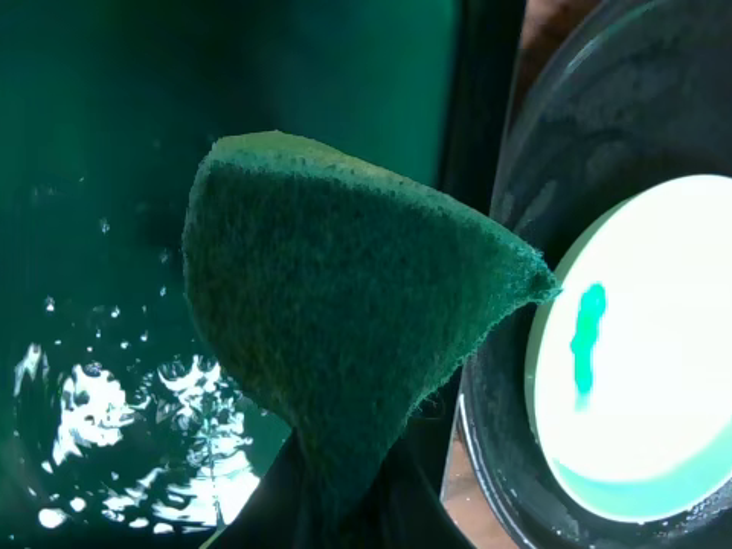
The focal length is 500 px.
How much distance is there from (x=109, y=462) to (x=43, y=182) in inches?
4.28

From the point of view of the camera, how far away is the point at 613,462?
284 mm

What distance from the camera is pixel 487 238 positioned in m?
0.082

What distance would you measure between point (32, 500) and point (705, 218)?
344 millimetres

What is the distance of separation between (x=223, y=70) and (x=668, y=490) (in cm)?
32.9

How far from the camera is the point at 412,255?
78 mm

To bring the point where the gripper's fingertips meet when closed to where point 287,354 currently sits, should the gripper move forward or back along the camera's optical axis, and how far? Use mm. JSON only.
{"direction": "back", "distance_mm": 19}

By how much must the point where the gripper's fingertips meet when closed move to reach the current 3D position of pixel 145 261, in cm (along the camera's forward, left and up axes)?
(8.6, 7.7, 3.9)

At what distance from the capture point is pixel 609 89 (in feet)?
0.797

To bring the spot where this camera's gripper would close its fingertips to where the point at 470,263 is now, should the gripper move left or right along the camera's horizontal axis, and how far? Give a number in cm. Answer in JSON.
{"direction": "right", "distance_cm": 2.2}

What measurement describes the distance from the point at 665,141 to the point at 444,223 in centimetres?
24.0

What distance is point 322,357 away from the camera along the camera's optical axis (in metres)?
0.075

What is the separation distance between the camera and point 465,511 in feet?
0.849

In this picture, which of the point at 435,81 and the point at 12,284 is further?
the point at 435,81

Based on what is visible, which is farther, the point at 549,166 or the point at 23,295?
the point at 549,166

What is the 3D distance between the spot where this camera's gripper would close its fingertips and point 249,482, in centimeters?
13.6

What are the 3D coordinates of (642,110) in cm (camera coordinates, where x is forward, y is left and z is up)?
(25.3, -13.9, 8.2)

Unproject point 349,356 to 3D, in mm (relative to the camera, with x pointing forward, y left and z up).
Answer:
(75, 2, -12)

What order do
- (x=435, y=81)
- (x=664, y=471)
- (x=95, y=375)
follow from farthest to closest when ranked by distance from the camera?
(x=664, y=471) → (x=435, y=81) → (x=95, y=375)

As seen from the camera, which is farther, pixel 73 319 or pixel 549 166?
pixel 549 166

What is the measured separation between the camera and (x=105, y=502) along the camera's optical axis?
190mm

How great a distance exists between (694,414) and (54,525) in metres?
0.336

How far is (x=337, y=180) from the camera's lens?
0.255 feet

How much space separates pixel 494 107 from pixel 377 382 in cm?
15.2

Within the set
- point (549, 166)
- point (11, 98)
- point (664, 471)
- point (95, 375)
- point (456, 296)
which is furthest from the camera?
point (664, 471)

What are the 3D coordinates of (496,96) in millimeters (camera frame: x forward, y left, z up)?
(193, -50, 69)

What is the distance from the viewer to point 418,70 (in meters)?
0.208
